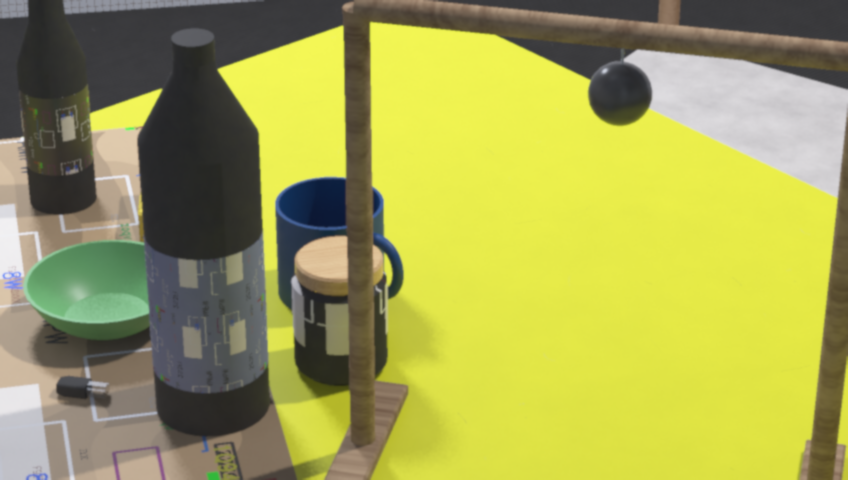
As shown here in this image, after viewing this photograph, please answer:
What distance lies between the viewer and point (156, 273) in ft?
5.285

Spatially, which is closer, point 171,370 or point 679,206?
point 171,370

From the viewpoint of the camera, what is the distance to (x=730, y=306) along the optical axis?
183.0 cm

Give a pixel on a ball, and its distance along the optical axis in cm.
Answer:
[620,93], 143.1 cm

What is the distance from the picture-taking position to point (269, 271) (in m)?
1.878

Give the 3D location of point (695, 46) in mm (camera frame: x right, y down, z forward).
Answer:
(174, -124, 1414)

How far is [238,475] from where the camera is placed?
1623mm

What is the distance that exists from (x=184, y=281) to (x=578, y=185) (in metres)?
0.525

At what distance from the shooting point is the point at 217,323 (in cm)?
161.7

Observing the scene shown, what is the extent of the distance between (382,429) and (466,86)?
61.4cm

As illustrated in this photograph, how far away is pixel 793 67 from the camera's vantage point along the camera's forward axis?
13.093ft

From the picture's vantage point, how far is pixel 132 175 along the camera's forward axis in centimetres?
202.6

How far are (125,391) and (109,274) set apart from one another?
0.514 ft

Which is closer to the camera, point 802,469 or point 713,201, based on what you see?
point 802,469

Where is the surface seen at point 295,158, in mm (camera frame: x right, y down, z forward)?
(-120, -76, 2056)

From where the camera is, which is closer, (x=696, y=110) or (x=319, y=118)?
(x=319, y=118)

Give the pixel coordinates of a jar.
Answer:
(330, 311)

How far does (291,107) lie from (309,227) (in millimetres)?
395

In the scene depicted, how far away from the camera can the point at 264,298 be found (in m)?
1.649
